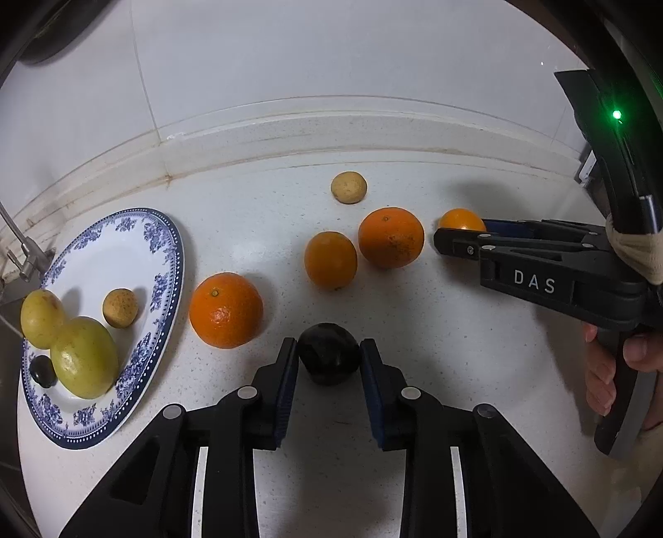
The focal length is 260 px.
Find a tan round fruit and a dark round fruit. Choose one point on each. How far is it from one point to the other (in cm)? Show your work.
Tan round fruit: at (349, 187), depth ≈ 18.4 cm
Dark round fruit: at (328, 353), depth ≈ 10.7 cm
Difference in the image plane ≈ 10.3 cm
Depth difference = 18.4 - 10.7 = 7.7 cm
Straight-line distance = sqrt(difference in the image plane^2 + depth difference^2) = sqrt(10.3^2 + 7.7^2) = 12.9 cm
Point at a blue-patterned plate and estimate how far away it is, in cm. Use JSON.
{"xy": [124, 244], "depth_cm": 16.9}
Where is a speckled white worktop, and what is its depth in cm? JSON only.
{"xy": [414, 373], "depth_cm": 12.4}
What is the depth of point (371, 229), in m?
0.145
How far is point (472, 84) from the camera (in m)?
0.200
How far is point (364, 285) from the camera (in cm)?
15.6
